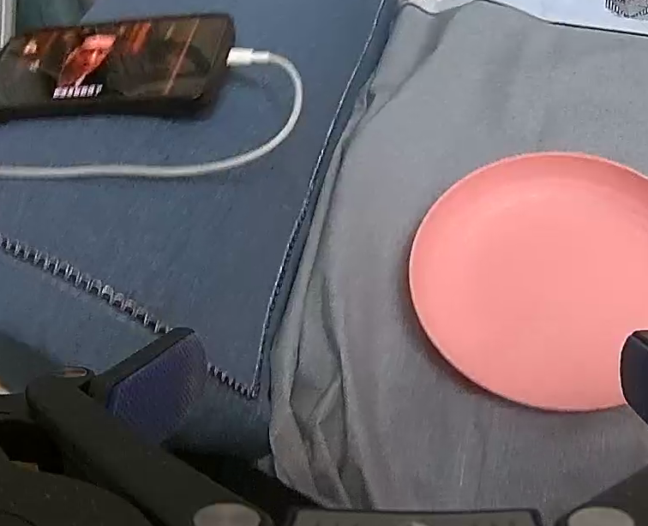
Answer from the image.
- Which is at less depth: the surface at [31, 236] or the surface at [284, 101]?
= surface at [31, 236]
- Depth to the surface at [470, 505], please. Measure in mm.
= 336
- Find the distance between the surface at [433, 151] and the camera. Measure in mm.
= 475
